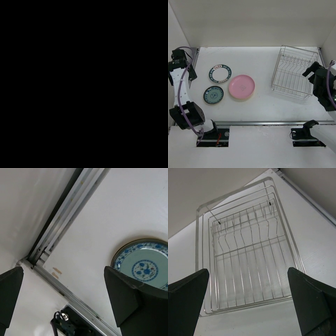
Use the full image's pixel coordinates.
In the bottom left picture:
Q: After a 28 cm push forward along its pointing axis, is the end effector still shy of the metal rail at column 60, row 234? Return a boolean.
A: false
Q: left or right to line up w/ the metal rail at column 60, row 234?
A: left
